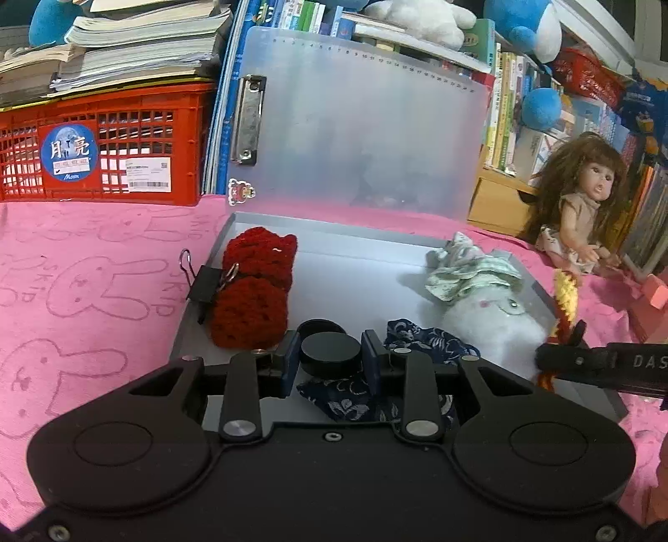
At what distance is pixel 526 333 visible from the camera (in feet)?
0.60

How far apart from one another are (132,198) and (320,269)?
0.26 m

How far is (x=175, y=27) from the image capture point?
222 mm

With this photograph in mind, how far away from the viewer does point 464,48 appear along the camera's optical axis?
0.38 m

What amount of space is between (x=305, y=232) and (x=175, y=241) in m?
0.13

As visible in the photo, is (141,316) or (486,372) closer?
(486,372)

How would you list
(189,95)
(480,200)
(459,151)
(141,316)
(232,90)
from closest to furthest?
(141,316) → (189,95) → (232,90) → (459,151) → (480,200)

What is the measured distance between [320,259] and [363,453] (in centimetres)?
22.9

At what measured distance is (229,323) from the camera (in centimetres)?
16.6

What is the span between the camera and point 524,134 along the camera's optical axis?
1.431ft

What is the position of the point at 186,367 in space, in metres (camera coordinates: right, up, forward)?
(-0.044, -0.031, 0.083)

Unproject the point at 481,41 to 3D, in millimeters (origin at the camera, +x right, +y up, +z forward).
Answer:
(228, 340, 347)

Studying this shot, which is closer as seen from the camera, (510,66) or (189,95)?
(189,95)

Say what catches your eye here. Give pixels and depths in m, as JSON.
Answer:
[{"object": "white plush", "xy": [489, 313], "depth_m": 0.200}, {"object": "open case", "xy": [359, 271], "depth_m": 0.272}, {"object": "black round lid", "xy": [331, 349], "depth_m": 0.148}, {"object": "blue patterned cloth", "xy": [422, 338], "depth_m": 0.182}]

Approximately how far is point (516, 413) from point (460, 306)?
0.16 metres

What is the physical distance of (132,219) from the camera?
28.9 centimetres

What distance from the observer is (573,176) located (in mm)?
375

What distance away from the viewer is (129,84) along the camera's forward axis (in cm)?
24.0
